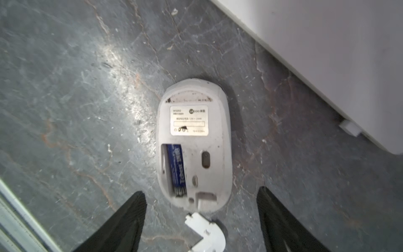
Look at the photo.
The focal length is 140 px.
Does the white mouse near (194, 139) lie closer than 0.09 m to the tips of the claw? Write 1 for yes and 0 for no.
1
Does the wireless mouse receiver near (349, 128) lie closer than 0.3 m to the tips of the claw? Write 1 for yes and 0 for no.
1
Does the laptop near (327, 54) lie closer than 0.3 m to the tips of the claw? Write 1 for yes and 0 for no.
1
